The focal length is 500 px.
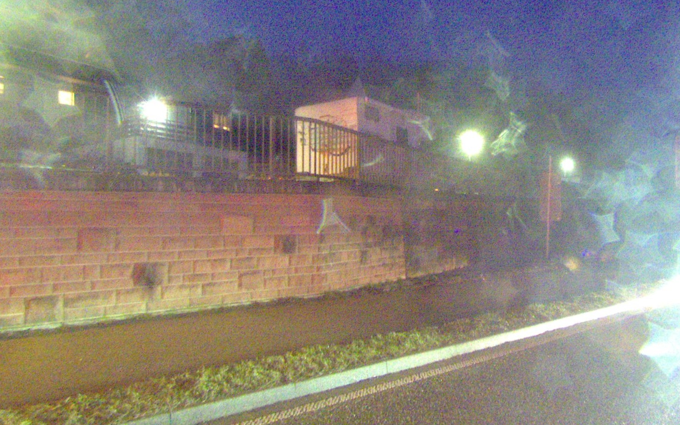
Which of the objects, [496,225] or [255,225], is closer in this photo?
[255,225]

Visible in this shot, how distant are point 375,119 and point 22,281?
34.1ft

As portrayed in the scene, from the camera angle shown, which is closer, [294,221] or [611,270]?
[294,221]

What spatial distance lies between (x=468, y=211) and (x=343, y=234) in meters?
6.57

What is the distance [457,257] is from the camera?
1301cm

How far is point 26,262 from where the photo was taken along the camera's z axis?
5.70 meters

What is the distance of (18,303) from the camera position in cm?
564

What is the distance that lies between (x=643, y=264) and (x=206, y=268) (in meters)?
11.7

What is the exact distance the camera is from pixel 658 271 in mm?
11433

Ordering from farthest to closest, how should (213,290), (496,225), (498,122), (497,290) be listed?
1. (498,122)
2. (496,225)
3. (497,290)
4. (213,290)

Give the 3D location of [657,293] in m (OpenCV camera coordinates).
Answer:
(5.61, 1.39, 8.60)

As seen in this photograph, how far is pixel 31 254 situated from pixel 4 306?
0.58m

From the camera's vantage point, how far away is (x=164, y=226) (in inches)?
260

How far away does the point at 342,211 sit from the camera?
8.66 m

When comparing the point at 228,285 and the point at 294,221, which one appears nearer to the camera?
the point at 228,285

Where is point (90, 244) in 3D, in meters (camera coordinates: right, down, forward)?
(-2.94, 0.36, 6.07)

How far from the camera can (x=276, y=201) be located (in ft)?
24.9

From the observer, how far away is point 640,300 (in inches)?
317

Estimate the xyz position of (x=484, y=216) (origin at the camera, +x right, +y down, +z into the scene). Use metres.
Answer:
(4.47, 0.12, 15.23)

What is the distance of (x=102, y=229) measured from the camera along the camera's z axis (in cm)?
614

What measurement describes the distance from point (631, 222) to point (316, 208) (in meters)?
56.2

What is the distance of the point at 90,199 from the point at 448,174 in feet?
31.6

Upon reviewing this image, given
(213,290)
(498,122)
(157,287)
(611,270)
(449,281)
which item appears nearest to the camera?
(157,287)
